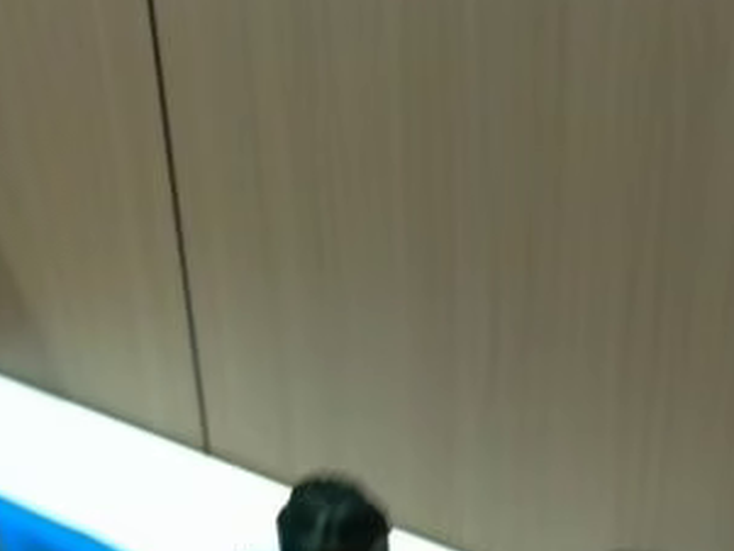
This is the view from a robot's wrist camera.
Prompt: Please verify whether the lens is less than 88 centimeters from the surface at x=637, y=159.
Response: yes

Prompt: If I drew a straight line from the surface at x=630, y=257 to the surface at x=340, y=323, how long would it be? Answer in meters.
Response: about 0.194 meters

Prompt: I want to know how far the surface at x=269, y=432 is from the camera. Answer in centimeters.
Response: about 65.0 centimeters

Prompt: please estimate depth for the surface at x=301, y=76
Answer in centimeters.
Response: about 54.6 centimeters

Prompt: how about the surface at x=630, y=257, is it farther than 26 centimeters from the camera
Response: yes

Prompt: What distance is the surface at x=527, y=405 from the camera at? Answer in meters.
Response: about 0.506 meters

